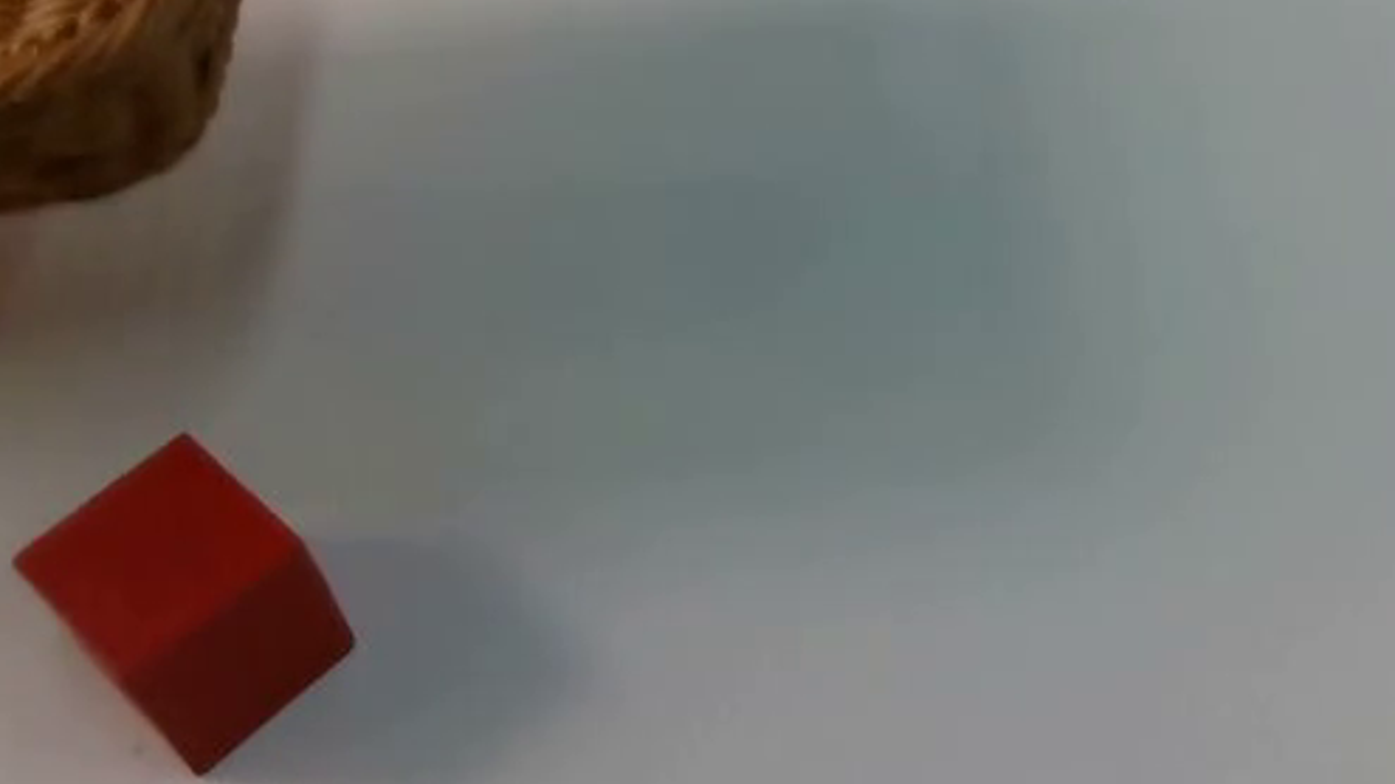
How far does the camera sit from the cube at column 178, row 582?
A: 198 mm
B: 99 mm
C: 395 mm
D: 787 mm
C
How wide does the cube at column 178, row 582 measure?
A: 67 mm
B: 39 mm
A
